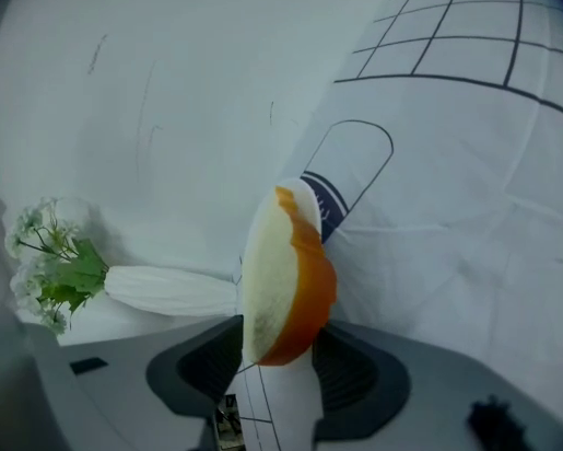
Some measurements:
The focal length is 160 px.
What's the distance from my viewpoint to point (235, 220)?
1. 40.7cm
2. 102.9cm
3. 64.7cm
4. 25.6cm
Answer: 4. 25.6cm
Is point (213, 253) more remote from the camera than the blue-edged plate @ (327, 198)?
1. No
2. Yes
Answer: 2. Yes
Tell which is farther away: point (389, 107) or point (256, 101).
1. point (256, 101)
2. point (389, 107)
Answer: 1. point (256, 101)
